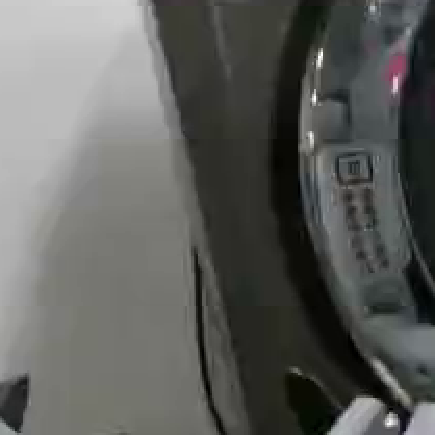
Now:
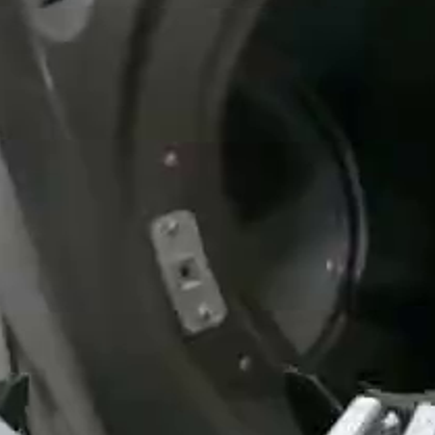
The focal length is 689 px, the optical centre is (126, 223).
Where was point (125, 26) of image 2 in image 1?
out of view
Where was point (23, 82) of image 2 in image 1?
[199, 35]
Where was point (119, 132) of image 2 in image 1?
[278, 84]
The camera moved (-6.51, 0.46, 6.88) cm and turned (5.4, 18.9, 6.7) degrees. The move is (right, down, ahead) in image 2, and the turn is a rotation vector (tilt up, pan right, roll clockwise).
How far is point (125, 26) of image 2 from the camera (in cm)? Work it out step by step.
In image 1: out of view, so can't triangulate
Estimated depth ~ 45.9 cm
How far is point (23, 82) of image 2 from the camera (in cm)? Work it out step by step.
In image 1: (199, 35)
Lens distortion: small
Corrected for the turn = (199, 35) rotated by (-5.4, -18.9, -6.7) degrees = (-49, 106)
Disparity in x = -49 - 23 = -72 px
Pixels from centre = -49 - 126 = -175 px
Depth = (focal length * move right - pixels from centre * move ahead) / disparity = (689 * (-6.51) - (-175) * 6.88) / (-72) = (-4485.39 - (-1204)) / (-72) = -3281.39 / (-72) = 45.6 cm
